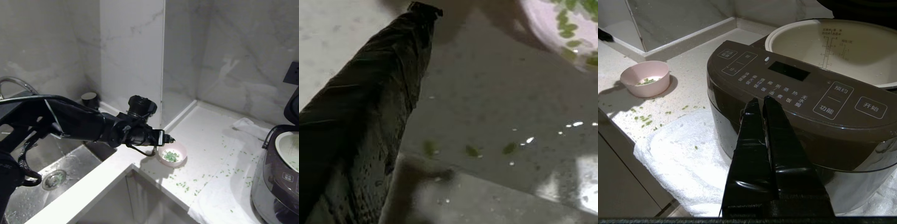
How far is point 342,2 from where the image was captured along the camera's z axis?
0.274m

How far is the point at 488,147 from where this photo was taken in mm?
281

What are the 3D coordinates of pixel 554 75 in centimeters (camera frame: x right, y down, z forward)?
(6.3, -2.1, 28.4)

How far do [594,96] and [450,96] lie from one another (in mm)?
86

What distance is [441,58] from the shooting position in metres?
0.278

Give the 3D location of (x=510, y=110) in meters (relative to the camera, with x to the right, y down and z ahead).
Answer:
(0.036, -0.001, 0.282)

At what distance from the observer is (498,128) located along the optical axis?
0.924 feet

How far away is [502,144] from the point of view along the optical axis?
28.2 cm

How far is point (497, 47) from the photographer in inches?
11.05

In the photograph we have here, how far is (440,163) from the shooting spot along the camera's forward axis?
28.0cm

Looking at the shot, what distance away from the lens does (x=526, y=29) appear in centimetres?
27.9

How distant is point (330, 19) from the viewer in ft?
0.897

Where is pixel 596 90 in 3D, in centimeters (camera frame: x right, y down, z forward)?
(8.9, -1.3, 28.5)
